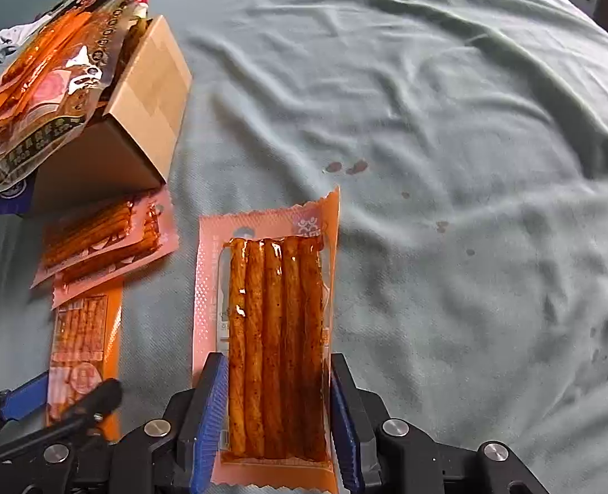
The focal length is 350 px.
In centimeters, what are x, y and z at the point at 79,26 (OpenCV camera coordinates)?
(-16.6, -17.8, 18.9)

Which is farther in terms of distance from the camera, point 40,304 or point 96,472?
point 40,304

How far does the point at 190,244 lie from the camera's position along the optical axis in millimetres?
217

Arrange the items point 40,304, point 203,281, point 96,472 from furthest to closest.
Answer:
point 40,304
point 203,281
point 96,472

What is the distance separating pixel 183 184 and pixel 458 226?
0.18 metres

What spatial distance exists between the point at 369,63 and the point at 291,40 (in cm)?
8.5

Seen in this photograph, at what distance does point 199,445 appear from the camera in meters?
0.07

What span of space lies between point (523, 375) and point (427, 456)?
12.4 cm

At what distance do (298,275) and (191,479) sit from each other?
77 mm

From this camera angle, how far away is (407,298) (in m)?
0.18

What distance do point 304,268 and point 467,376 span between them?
10.7cm

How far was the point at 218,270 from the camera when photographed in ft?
0.41

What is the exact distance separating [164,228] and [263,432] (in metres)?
0.16

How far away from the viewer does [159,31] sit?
221 mm

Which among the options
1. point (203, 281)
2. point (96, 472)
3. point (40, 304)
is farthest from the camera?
point (40, 304)

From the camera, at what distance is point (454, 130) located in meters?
0.22

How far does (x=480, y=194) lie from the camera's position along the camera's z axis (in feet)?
0.64

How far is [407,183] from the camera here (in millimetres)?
208

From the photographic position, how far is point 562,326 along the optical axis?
0.15 m

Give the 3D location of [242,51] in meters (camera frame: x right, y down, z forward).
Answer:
(-0.054, -0.188, 0.296)

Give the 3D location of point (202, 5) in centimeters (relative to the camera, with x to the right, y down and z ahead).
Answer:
(-12.7, -33.1, 37.8)

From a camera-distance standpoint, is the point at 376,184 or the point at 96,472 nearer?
the point at 96,472

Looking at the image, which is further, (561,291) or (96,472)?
(561,291)
